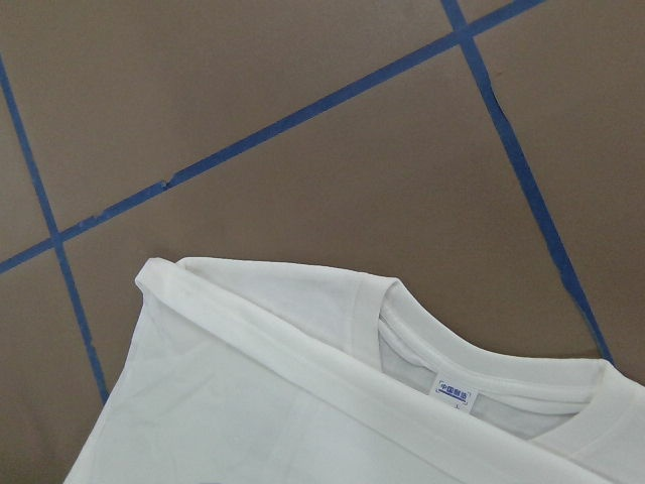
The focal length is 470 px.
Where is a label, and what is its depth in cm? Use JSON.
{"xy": [448, 390], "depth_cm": 33.2}
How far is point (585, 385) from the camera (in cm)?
30.4
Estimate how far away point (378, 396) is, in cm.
34.3
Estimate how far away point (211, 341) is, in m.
0.378
